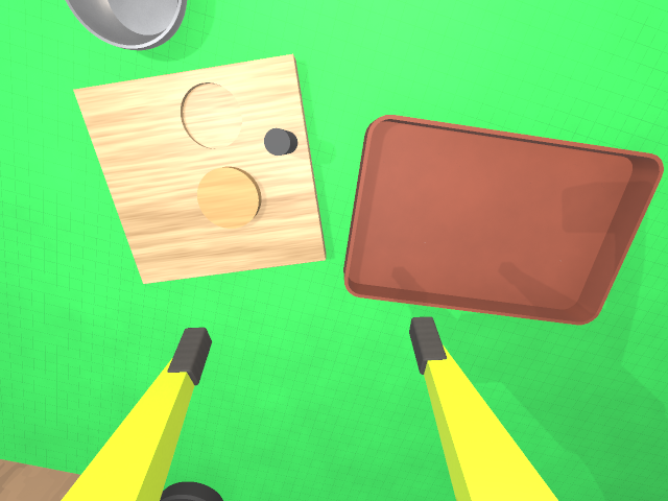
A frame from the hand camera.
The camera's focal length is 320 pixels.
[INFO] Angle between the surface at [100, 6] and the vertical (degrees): 44
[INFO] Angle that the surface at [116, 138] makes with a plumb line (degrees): 90
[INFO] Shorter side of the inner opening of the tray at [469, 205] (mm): 159
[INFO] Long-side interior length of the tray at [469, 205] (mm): 249
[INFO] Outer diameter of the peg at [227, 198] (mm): 54
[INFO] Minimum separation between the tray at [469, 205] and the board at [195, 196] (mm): 20
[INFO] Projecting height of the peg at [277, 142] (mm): 49
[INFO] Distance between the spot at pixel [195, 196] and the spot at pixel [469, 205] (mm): 256
